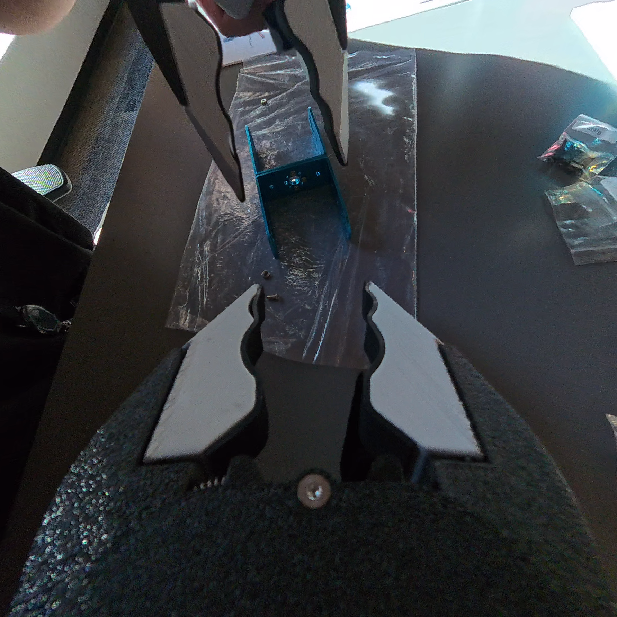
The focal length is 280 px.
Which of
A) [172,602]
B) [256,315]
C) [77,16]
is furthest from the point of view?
[77,16]

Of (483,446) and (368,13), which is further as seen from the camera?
(368,13)

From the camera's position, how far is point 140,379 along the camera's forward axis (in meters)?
0.190

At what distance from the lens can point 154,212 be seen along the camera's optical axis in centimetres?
24.6

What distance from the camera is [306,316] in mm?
189

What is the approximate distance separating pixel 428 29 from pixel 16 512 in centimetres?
51.1

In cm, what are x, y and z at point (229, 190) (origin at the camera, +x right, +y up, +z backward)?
(-6.7, 10.0, -24.2)

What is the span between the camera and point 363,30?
29.6 cm

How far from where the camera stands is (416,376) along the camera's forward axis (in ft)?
0.259

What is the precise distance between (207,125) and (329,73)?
0.264ft

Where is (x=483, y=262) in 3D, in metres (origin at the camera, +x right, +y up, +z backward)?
(0.118, 0.031, -0.185)

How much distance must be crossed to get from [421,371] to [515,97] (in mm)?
286

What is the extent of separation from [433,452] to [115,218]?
29.4 centimetres

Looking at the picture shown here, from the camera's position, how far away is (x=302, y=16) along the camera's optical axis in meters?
0.153

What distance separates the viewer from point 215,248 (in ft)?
0.728

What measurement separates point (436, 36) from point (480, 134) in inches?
5.46

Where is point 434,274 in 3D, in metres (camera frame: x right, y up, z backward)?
(0.085, 0.023, -0.187)

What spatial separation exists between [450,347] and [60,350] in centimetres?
26.3

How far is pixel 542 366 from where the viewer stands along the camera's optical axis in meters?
0.155

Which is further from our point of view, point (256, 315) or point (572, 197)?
point (572, 197)

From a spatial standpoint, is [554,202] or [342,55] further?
[554,202]

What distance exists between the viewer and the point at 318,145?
233 millimetres

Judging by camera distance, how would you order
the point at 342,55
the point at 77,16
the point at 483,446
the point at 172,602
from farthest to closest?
the point at 77,16, the point at 342,55, the point at 483,446, the point at 172,602
